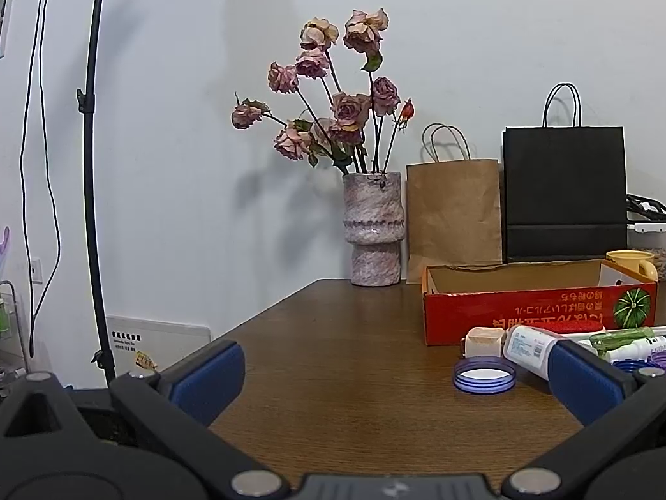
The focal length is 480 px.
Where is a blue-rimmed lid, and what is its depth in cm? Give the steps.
Pixel: (480, 375)
Endpoints: (453, 375), (515, 375)
Size in pixels = 515 − 453 = 62 px
Real size ≈ 6.3 cm
Distance = focal length × real size / size in pixels = 480 × 6.3 / 62 = 48.8 cm
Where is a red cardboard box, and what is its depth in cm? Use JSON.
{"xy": [592, 292], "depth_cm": 58.1}
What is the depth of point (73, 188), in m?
1.26
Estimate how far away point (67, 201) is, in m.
1.27
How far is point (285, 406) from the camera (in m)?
0.43
